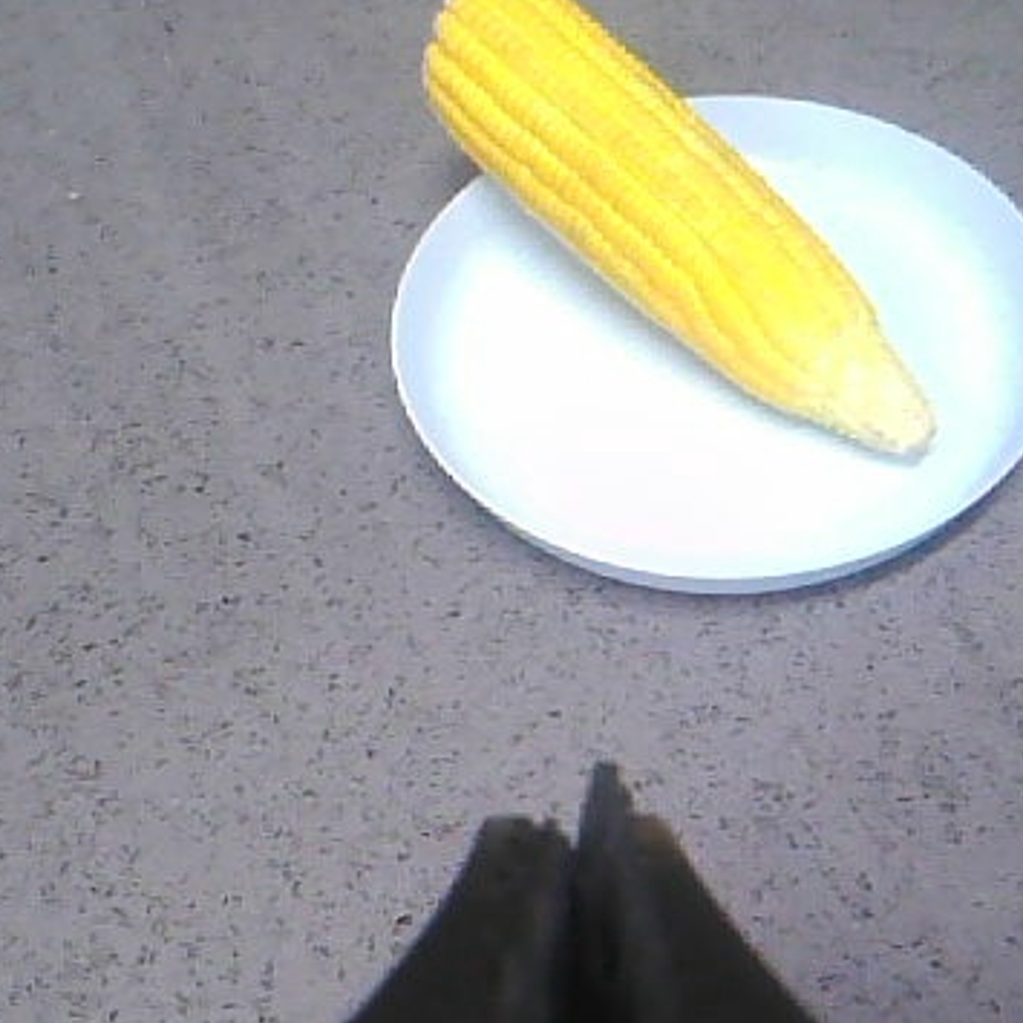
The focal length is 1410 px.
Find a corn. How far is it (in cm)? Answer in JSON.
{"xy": [551, 105], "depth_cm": 38.1}
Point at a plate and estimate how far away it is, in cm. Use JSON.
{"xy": [595, 436], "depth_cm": 38.5}
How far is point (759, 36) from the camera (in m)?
0.49
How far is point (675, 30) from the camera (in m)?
0.50
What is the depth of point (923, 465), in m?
0.37
